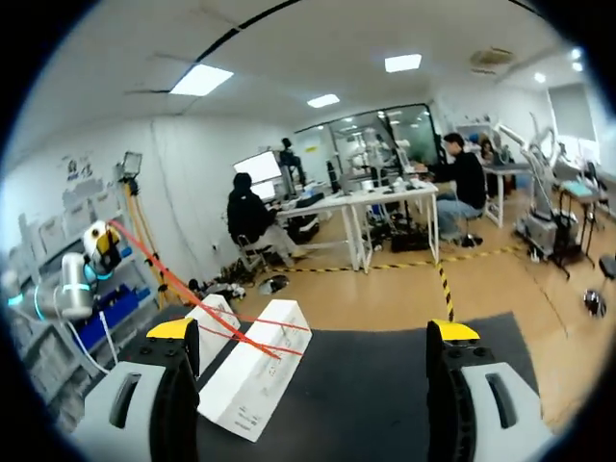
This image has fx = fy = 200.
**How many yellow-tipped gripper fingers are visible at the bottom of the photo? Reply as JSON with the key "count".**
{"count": 2}

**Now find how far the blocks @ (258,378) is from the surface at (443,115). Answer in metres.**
4.89 m.

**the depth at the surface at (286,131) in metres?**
5.39 m.

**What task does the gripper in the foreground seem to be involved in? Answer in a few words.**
Handling boxes with red string

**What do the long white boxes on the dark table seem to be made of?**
They seem to be made of cardboard.

